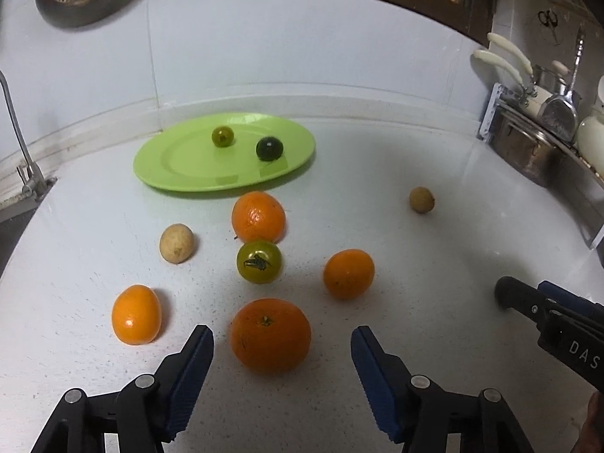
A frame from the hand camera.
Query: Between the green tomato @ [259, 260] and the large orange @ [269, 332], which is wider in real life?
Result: The large orange.
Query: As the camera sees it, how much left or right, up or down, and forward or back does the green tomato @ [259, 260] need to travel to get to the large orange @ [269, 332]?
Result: Right: 8 mm, then down: 33 mm, then back: 42 mm.
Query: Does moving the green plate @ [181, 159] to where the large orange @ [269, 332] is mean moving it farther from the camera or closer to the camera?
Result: Closer.
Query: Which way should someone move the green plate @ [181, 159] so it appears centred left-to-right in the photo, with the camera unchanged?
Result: Right.
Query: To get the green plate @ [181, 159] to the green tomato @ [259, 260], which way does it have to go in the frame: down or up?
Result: Down.
